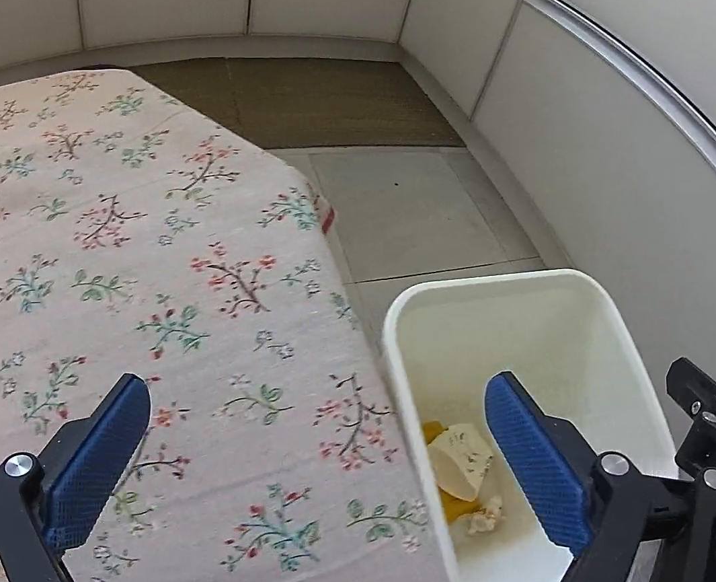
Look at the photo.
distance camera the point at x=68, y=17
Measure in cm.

59.9 cm.

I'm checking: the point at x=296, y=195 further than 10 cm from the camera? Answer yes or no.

yes

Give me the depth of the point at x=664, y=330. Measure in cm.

Maybe 45.1 cm.

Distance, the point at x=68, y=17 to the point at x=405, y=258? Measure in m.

0.898 m or so.

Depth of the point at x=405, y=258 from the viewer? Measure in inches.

Looks like 25.7 in.

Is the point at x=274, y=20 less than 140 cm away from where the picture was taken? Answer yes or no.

yes

